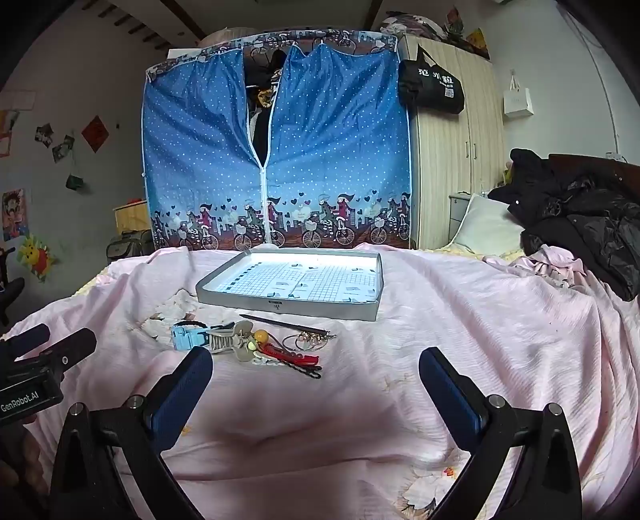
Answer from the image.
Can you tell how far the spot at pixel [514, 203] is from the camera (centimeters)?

64.2 centimeters.

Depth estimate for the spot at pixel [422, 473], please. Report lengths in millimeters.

133 millimeters.

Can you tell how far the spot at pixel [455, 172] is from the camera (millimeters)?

1157 millimeters.

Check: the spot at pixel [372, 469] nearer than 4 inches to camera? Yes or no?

No.

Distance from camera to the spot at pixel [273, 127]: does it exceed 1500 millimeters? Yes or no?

No.

